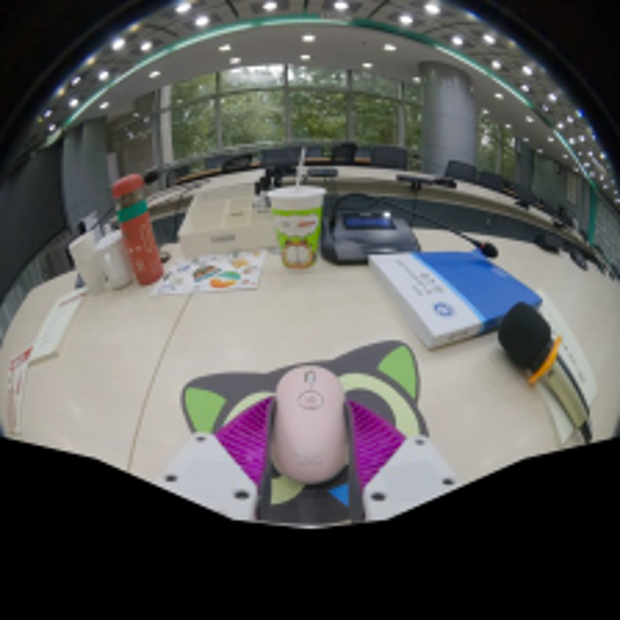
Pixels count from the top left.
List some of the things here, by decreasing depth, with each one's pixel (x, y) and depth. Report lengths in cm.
1. black office chair: [181, 172], 357.0 cm
2. black office chair: [491, 181], 281.4 cm
3. black office chair: [380, 156], 246.7 cm
4. black office chair: [458, 170], 245.7 cm
5. black office chair: [341, 153], 231.9 cm
6. black office chair: [233, 164], 226.9 cm
7. beige box: [211, 225], 47.8 cm
8. colorful sticker sheet: [239, 269], 42.3 cm
9. black conference microphone: [488, 250], 37.7 cm
10. white cup: [114, 264], 35.3 cm
11. green paper cup: [297, 211], 33.4 cm
12. blue and white book: [444, 297], 29.9 cm
13. red bottle: [128, 192], 29.2 cm
14. cat-shaped mouse pad: [383, 377], 23.5 cm

